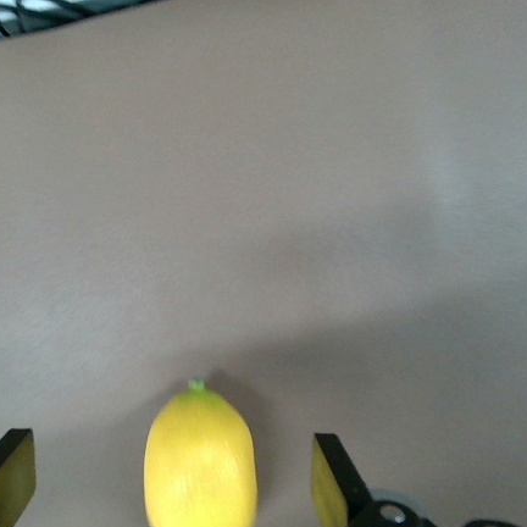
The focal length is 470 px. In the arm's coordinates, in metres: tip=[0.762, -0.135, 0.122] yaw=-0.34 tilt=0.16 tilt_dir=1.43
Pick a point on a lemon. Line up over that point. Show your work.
Lemon: at (198, 464)
Where the gripper would land: (190, 405)
Gap right in the picture ≈ 0.005 m
Gap up in the picture ≈ -0.025 m
Picture right, in the arm's axes = (cos(yaw), sin(yaw)) = (cos(-0.34), sin(-0.34)) = (0.943, -0.333)
Picture up, in the arm's axes = (-sin(yaw), cos(yaw)) = (0.333, 0.943)
Move = gap right * picture right + gap up * picture up = 0.005 * (0.943, -0.333) + (-0.025) * (0.333, 0.943) = (-0.004, -0.025) m
Target = tip + move = (0.762, -0.135) + (-0.004, -0.025) = (0.758, -0.160) m
Length of the move = sqrt((-0.004)^2 + (-0.025)^2) = 0.025 m
Lined up to begin with (within 0.02 m)? 0.025 >= 0.02, so no
